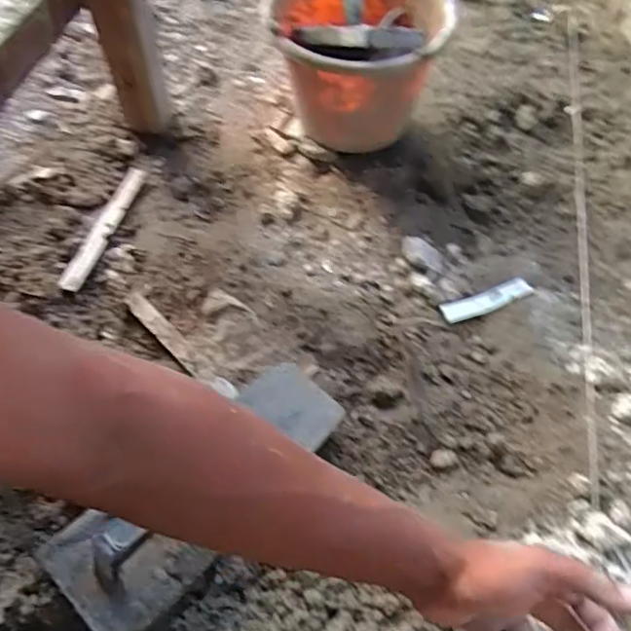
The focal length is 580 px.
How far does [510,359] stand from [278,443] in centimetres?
42.0

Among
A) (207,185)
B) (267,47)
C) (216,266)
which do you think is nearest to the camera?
(216,266)

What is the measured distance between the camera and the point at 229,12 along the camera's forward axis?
100.4 centimetres

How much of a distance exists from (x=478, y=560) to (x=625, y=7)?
1094 mm

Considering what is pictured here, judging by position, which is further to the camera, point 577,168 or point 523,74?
point 523,74

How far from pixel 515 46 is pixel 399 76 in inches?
16.38

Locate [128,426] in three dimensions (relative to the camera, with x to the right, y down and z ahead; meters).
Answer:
(-0.095, 0.056, 0.293)

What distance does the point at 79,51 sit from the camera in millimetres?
937

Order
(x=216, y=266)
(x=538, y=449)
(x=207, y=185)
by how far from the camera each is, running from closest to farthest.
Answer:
(x=538, y=449)
(x=216, y=266)
(x=207, y=185)

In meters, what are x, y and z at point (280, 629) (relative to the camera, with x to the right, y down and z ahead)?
(-0.029, 0.266, 0.490)

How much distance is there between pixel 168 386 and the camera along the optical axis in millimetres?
315

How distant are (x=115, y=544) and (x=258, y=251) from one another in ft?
1.255

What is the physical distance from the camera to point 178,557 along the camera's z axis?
50.2cm

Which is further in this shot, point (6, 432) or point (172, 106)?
point (172, 106)

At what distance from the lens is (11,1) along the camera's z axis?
551 millimetres

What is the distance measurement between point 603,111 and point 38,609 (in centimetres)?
96.6

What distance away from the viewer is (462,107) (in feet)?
2.870

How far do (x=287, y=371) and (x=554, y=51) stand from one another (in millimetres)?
739

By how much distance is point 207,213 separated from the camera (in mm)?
769

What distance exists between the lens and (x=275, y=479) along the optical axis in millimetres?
333

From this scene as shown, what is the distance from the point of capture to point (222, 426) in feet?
1.063

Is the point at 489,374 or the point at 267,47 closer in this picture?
the point at 489,374

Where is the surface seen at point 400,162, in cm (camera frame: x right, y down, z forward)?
(12.1, -21.7, 82.1)
